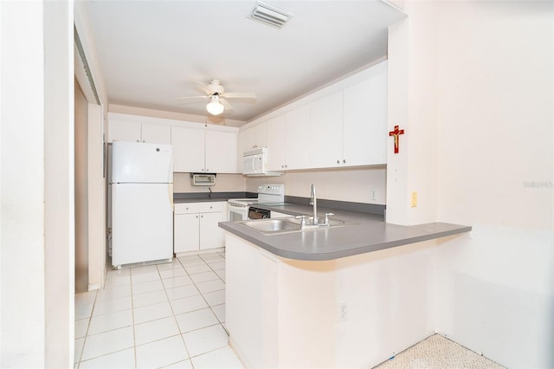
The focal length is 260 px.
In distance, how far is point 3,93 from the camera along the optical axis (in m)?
0.76

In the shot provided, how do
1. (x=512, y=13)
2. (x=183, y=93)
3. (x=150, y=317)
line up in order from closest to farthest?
(x=512, y=13) < (x=150, y=317) < (x=183, y=93)

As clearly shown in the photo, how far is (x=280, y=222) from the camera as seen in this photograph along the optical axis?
2.31m

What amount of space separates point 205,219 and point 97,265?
1.61 metres

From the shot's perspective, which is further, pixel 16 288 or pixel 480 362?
pixel 480 362

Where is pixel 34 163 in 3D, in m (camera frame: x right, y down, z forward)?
(-0.76, -0.07, 0.81)

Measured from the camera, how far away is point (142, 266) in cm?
358

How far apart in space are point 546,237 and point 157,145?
4.01 metres

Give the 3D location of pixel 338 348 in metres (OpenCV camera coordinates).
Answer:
(0.35, 0.95, 1.49)

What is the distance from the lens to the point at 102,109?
2.84m

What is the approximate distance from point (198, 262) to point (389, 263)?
286 centimetres

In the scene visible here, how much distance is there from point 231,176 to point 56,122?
408 centimetres

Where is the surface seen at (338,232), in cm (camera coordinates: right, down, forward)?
(39, 30, 163)

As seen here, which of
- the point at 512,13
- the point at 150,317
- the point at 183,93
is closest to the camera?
the point at 512,13

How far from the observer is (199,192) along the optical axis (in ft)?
15.5

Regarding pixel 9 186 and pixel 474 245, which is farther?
pixel 474 245

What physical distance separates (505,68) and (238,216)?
3354 millimetres

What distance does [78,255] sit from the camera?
9.03 ft

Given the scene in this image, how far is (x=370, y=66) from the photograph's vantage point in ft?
8.62

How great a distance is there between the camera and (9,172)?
0.78 m

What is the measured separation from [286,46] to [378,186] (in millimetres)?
1579

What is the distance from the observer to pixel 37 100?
0.81m
